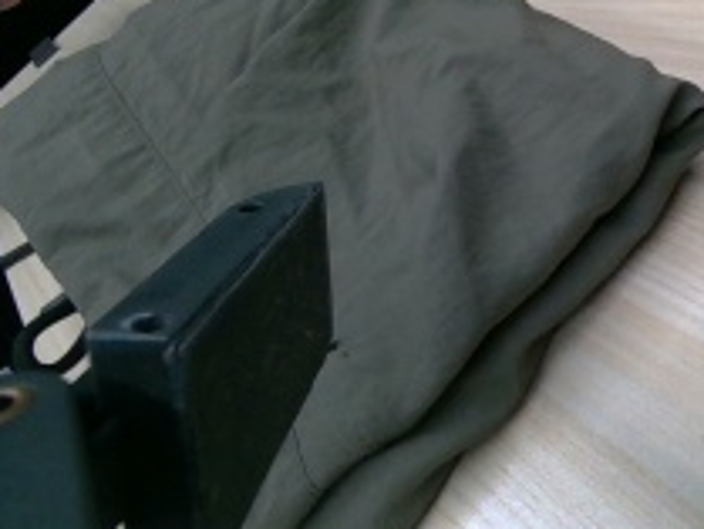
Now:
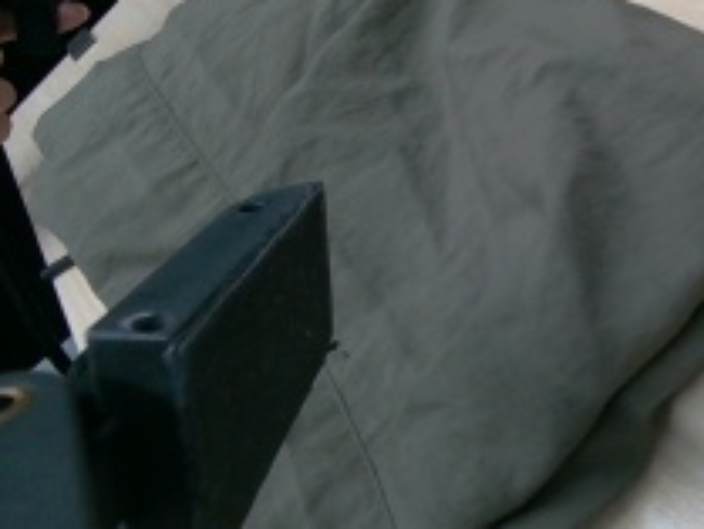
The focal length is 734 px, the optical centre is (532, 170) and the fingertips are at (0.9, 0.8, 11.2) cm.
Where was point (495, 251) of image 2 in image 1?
[403, 219]
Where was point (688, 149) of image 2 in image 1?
[562, 128]
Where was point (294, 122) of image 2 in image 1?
[235, 111]
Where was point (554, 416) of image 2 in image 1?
[436, 347]
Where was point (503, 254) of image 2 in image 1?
[408, 220]
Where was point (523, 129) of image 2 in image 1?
[429, 113]
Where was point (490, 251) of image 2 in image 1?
[399, 219]
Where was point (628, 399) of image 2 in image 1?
[503, 336]
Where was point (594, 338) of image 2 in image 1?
[470, 280]
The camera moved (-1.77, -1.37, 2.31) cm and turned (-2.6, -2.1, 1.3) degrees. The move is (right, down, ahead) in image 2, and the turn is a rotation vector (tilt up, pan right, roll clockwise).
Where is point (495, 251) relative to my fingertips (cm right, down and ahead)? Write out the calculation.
In image 1: (403, 219)
Lens distortion: small
Without the rotation = (403, 219) rotated by (2.6, 2.1, -1.3) degrees = (432, 188)
Parallax in x = 432 - 495 = -63 px
Pixels from centre = 432 - 532 = -100 px
Depth = (focal length * move right - pixels from centre * move ahead) / parallax = (734 * (-1.77) - (-100) * 2.31) / (-63) = (-1299.18 - (-231)) / (-63) = -1068.18 / (-63) = 17.0 cm
Right of the camera = (x - centre x) * depth / focal length = (495 - 532) * 17.0 / 734 = -0.9 cm
Down from the camera = (y - centre y) * depth / focal length = (251 - 170) * 17.0 / 734 = 1.9 cm
From the fingertips = (right, down, depth) - fingertips = (-0.9, 1.9, 17.0) - (0.9, 0.8, 11.2) = (-1.8, 1.1, 5.8) cm
Would the fingertips close on that exact spot? no
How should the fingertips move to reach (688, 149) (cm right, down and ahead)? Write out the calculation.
In image 1: (562, 128)
Lens distortion: small
Without the rotation = (562, 128) rotated by (2.6, 2.1, -1.3) degrees = (588, 93)
Parallax in x = 588 - 688 = -100 px
Pixels from centre = 588 - 532 = 56 px
Depth = (focal length * move right - pixels from centre * move ahead) / parallax = (734 * (-1.77) - 56 * 2.31) / (-100) = (-1299.18 - 129.36) / (-100) = -1428.54 / (-100) = 14.3 cm
Right of the camera = (x - centre x) * depth / focal length = (688 - 532) * 14.3 / 734 = 3.0 cm
Down from the camera = (y - centre y) * depth / focal length = (149 - 170) * 14.3 / 734 = -0.4 cm
From the fingertips = (right, down, depth) - fingertips = (3.0, -0.4, 14.3) - (0.9, 0.8, 11.2) = (2.1, -1.2, 3.1) cm
Would the fingertips close on that exact spot? no
